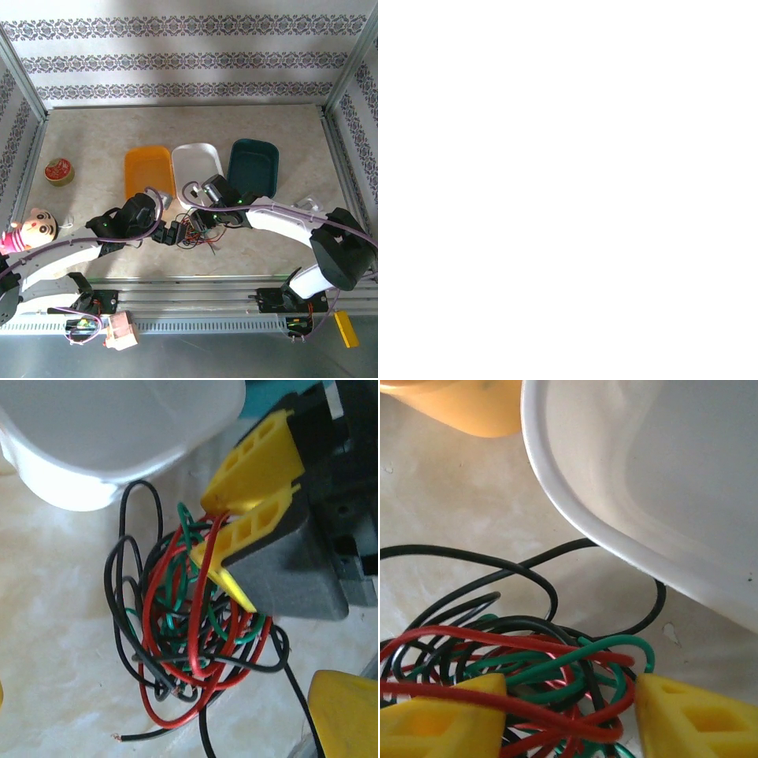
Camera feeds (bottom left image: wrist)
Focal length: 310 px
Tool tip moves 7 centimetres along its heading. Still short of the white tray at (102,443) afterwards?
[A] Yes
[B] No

[A] Yes

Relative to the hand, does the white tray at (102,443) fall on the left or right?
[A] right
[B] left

[B] left

